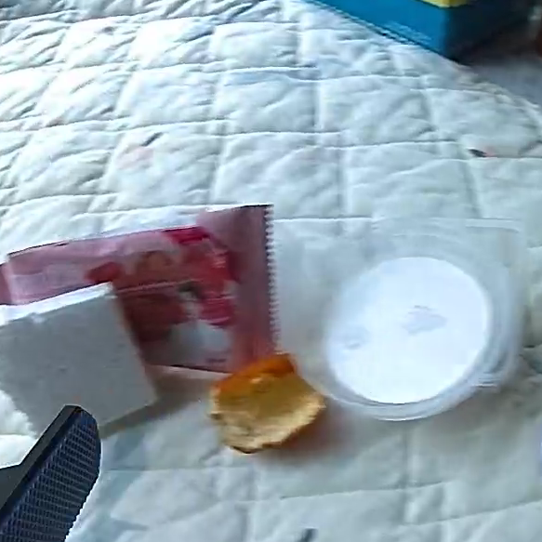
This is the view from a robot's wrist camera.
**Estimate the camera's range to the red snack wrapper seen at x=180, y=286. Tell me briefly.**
Close to 235 millimeters.

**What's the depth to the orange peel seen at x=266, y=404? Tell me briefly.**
About 226 millimeters.

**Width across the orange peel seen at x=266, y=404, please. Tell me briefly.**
Somewhere near 42 millimeters.

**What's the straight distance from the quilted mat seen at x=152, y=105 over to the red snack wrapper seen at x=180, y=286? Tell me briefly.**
Around 207 millimeters, point to point.

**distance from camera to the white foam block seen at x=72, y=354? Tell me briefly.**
213 millimeters from the camera.

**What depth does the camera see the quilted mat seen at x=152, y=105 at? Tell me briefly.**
Close to 392 millimeters.

